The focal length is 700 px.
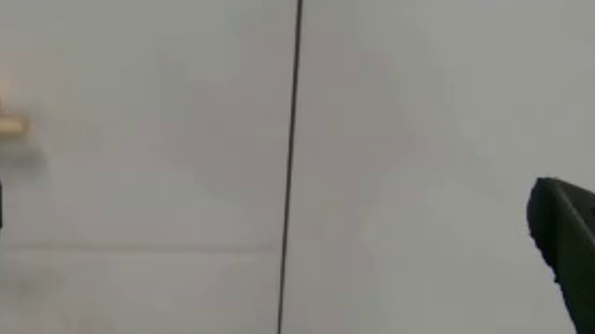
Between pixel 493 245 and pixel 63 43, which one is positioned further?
pixel 493 245

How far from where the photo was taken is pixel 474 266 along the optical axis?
17.43 inches

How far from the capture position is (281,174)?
0.378m

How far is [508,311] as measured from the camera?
0.479m

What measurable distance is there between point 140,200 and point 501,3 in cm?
20.7

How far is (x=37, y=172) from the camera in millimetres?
364

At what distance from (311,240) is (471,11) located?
0.534ft

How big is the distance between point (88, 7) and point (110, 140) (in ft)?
0.250

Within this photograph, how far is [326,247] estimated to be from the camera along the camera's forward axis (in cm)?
42.2

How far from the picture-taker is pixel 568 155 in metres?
0.383

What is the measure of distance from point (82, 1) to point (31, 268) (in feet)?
0.633

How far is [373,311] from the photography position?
1.542 feet

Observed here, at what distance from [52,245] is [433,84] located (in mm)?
235

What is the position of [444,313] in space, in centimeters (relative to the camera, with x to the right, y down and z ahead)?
(9.7, 9.9, 47.7)

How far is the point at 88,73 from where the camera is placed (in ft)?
1.063

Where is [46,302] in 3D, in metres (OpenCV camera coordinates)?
(-0.166, 0.089, 0.440)

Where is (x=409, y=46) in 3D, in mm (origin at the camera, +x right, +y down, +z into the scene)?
(49, -54, 329)

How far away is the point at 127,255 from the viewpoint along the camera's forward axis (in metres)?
0.414

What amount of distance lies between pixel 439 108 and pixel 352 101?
0.043 meters
